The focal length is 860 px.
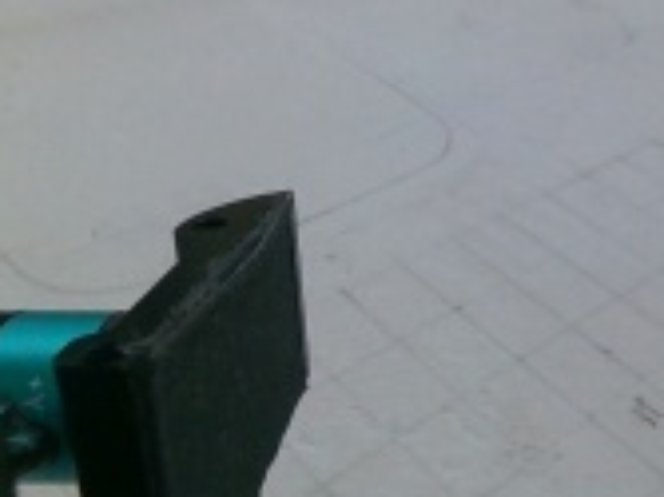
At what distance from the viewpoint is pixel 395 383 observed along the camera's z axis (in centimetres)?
20.8

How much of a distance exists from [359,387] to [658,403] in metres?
0.072

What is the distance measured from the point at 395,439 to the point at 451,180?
0.350 feet

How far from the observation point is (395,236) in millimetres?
254

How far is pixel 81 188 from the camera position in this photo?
275mm

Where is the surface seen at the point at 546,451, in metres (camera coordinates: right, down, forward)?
(0.048, 0.046, 0.190)

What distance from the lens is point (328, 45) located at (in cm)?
35.4

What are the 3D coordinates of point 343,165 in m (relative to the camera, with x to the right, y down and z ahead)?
(0.005, -0.027, 0.285)

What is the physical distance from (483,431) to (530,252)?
2.69 inches

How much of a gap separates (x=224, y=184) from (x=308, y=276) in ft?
0.168

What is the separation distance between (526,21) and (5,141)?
0.216 metres

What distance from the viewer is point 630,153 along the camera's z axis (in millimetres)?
290

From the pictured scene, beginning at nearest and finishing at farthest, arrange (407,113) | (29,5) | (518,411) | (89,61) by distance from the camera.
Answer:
(518,411)
(407,113)
(89,61)
(29,5)

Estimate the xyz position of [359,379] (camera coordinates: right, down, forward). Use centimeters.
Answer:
(0.8, 3.1, 21.1)

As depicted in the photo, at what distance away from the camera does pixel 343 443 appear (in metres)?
0.196

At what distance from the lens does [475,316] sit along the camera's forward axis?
0.227m

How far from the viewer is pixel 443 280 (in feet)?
0.780

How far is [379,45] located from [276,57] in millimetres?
42

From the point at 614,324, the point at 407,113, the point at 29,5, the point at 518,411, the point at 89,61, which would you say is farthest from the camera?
the point at 29,5

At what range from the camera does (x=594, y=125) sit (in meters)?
0.305

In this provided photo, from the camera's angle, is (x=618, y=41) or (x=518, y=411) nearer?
(x=518, y=411)

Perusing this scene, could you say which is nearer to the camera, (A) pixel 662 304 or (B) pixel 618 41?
(A) pixel 662 304
